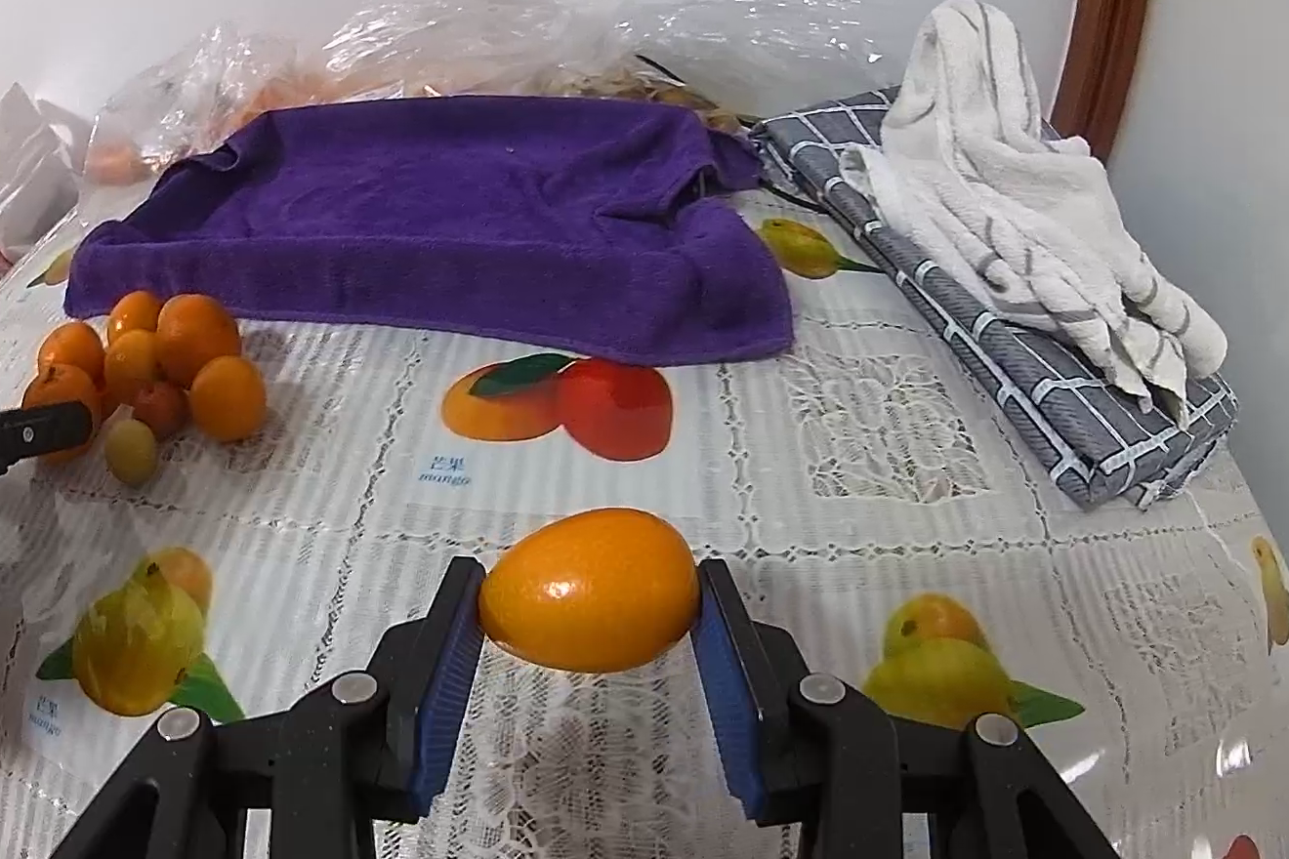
Looking at the gripper camera image, is the small oval orange fruit @ x=591, y=584 narrower than 6.2 centimetres?
[a] No
[b] Yes
b
If the small oval orange fruit @ x=591, y=584 stays put, does the white towel @ x=1016, y=198 need a nudge closer to the camera or farther from the camera to meet it?
[a] farther
[b] closer
b
The small oval orange fruit @ x=591, y=584 is the destination. Which way should the white towel @ x=1016, y=198 be pushed: left or right?
[a] right
[b] left
b
Up or down: where is the grey checked cloth @ x=1035, y=345 in the image relative to the white towel @ x=1016, y=198?
[a] down
[b] up
a
The grey checked cloth @ x=1035, y=345 stays put; if you carried the small oval orange fruit @ x=591, y=584 there, would you move it right or left across the image?
[a] left
[b] right
b
If the robot picked up the small oval orange fruit @ x=591, y=584 and carried it over to the white towel @ x=1016, y=198, would it move up or down in the image?
[a] down
[b] up
b
Taking the grey checked cloth @ x=1035, y=345 as the reference, is the small oval orange fruit @ x=591, y=584 farther or closer from the camera's point of view?
[a] closer
[b] farther
a
